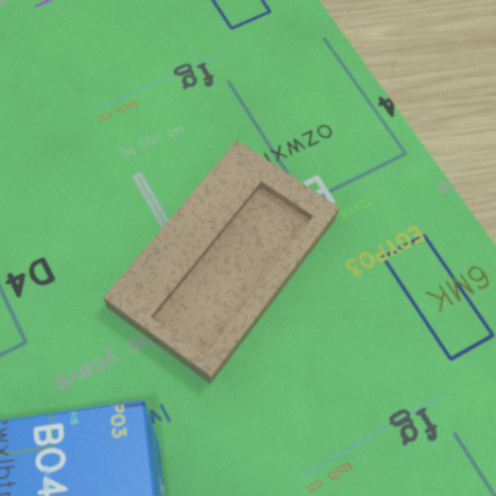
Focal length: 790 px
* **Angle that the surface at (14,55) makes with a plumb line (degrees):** 90°
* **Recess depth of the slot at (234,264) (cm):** 0.6 cm
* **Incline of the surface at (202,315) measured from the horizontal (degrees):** 0°
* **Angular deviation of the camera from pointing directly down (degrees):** 23°
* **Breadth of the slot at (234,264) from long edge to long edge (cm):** 3.0 cm
